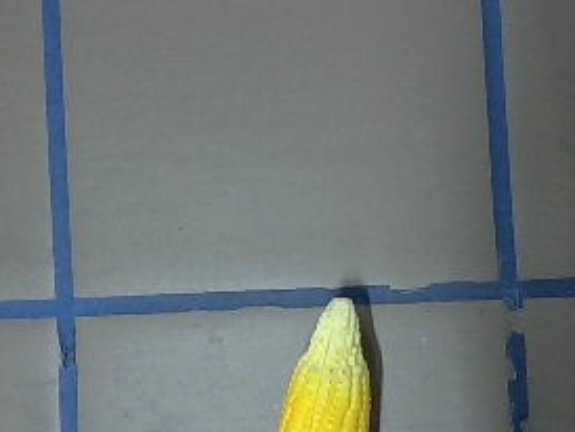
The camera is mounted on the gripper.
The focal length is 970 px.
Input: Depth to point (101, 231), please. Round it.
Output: 54 centimeters
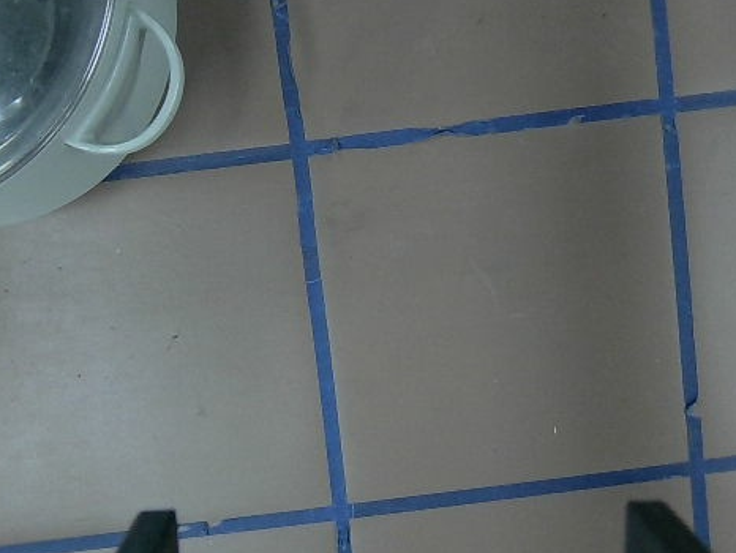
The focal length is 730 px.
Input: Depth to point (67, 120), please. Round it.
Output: 32 centimeters
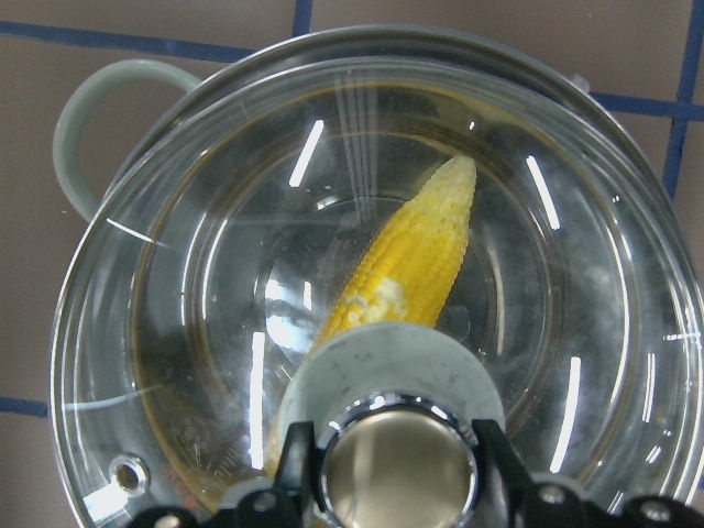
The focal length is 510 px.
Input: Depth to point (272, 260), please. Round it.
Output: 27 centimeters
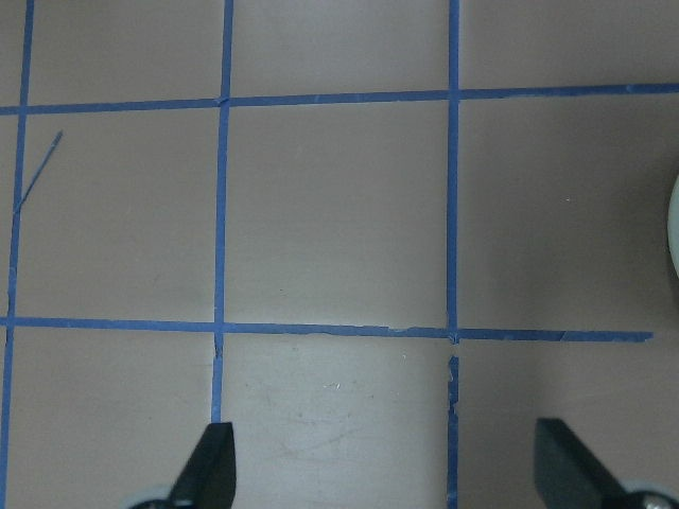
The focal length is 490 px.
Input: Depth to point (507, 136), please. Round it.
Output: 49 centimeters
